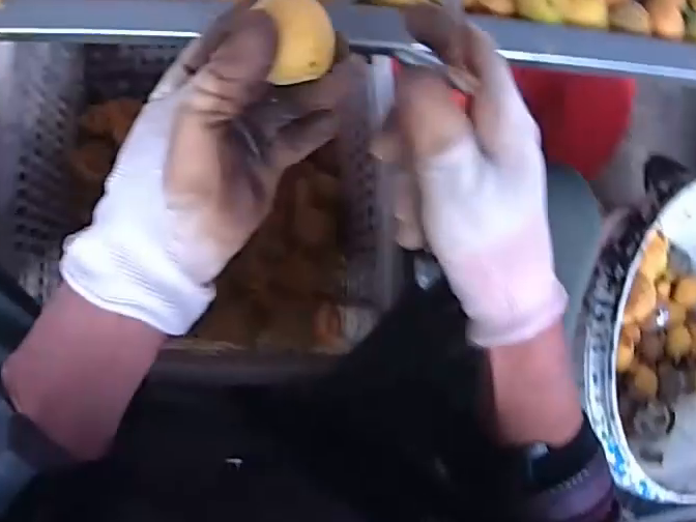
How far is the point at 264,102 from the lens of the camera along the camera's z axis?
312 mm

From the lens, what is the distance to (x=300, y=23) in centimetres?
25.8

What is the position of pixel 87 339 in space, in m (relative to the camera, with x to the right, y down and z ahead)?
(-0.110, 0.037, 0.259)

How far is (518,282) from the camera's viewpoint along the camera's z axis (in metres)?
0.266

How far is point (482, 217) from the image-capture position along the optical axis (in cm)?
25.4

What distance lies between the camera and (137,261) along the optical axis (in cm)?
25.3

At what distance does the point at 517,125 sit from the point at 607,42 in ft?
0.706

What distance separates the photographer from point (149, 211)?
9.81 inches

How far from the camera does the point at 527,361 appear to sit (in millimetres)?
284

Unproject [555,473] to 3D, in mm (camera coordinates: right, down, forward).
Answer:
(109, 109, 298)

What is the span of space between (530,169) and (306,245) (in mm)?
447

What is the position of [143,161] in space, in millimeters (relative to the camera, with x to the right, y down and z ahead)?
(-84, -41, 250)

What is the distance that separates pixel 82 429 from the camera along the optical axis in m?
0.261

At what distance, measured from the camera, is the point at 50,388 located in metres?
0.256
